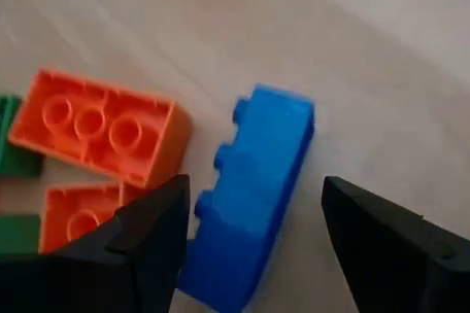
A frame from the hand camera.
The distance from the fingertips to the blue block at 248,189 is 0.013 m.
